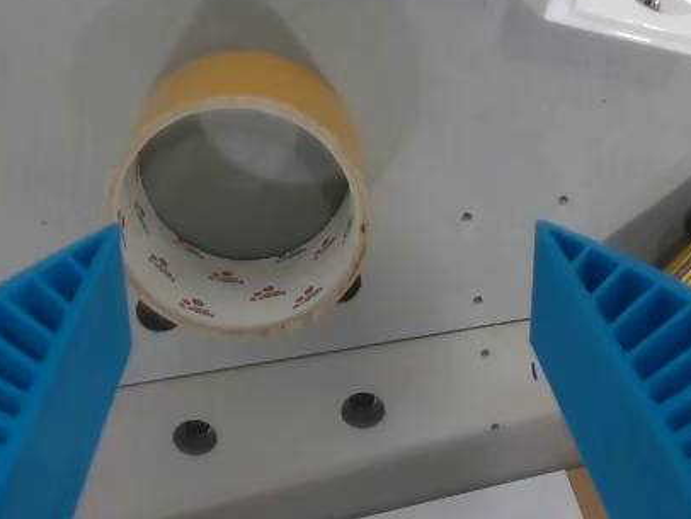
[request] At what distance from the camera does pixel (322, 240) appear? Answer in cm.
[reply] 37.6
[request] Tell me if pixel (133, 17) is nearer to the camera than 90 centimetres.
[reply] yep
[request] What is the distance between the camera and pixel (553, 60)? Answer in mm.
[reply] 361
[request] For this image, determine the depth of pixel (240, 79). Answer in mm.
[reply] 323
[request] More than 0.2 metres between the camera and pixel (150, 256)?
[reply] yep
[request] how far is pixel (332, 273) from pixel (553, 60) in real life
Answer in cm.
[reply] 10.8
